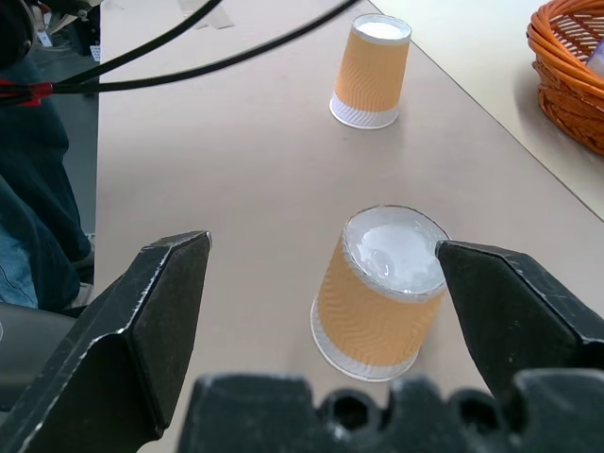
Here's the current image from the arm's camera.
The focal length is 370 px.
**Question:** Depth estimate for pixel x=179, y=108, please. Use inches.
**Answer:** 14.4 in

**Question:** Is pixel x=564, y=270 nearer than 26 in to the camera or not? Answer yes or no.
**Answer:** Yes

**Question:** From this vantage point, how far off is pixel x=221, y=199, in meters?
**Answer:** 0.293 m

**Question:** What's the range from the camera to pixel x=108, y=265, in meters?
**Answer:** 0.246 m

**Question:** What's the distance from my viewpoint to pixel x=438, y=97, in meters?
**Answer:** 0.414 m

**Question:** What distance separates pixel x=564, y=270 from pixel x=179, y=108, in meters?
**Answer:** 0.355 m

